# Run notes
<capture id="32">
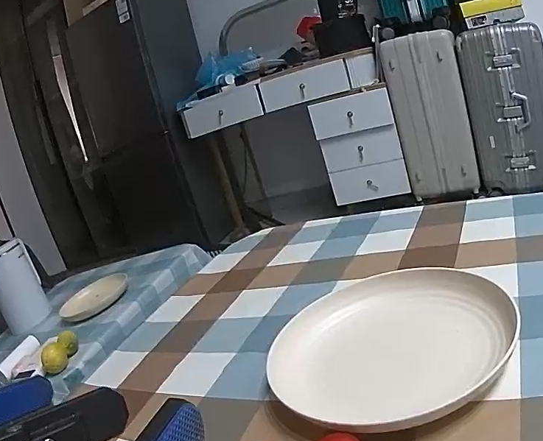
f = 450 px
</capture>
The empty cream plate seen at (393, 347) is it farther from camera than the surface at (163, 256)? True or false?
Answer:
False
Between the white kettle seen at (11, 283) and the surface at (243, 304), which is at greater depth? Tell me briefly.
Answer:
Looks like the white kettle seen at (11, 283).
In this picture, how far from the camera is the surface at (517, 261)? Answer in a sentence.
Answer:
The surface at (517, 261) sits about 37.9 centimetres away.
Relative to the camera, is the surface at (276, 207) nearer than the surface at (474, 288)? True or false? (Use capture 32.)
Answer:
False
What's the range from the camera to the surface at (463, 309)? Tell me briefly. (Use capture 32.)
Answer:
Depth: 32.8 centimetres.
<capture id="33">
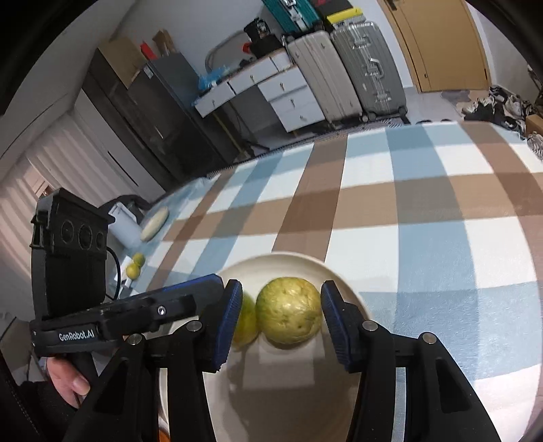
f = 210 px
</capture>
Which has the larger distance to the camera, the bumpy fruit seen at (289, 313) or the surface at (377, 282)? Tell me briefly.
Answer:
Probably the surface at (377, 282).
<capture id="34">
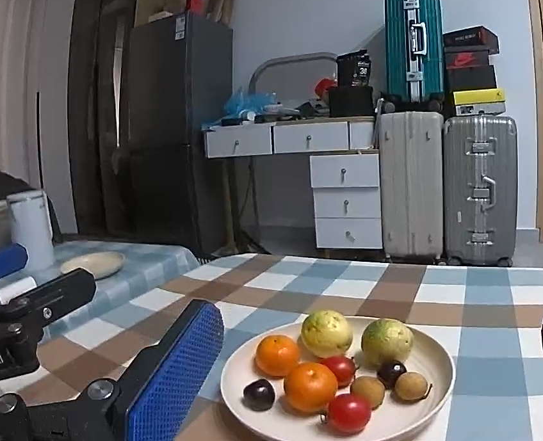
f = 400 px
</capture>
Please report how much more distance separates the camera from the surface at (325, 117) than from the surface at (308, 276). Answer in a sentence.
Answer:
My estimate is 142.2 centimetres.
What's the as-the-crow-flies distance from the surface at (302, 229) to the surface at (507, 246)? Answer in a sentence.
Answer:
It comes to 123.7 centimetres.
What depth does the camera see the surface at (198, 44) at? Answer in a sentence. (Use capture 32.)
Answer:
I'd estimate 257.4 centimetres.
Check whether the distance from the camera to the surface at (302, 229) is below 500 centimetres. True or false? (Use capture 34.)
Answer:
True
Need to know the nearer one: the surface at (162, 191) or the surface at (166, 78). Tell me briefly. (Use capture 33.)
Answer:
The surface at (166, 78), by the look of it.
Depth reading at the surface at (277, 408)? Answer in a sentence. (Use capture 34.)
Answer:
Its depth is about 28.5 centimetres.
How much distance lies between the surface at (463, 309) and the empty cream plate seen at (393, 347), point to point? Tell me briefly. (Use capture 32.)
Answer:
approx 6.6 centimetres
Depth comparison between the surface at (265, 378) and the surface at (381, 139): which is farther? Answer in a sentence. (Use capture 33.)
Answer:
The surface at (381, 139) sits farther back.
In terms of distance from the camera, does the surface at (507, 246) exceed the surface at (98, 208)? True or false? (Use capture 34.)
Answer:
False
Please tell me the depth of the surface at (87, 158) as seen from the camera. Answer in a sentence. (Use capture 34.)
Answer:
I'd say 261.9 centimetres.
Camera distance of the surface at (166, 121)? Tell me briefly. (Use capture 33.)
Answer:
164.1 centimetres or so.
